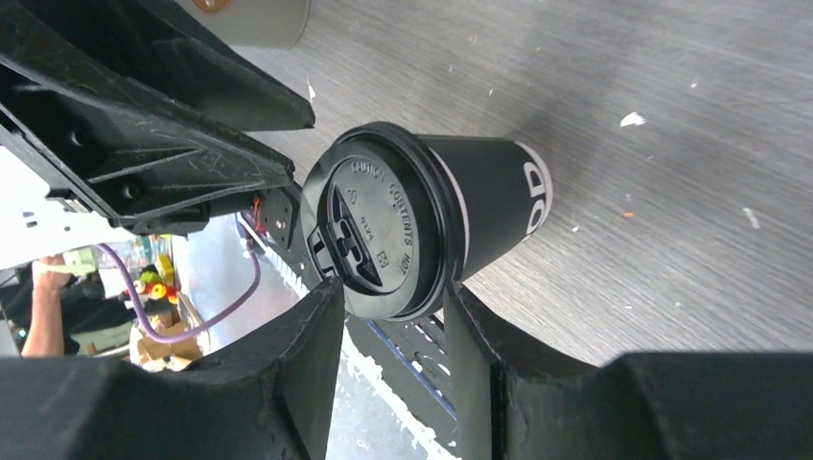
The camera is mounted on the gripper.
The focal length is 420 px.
1. Q: how far are the fingertips from the black lid (centimeters)? Don't use digits.
four centimetres
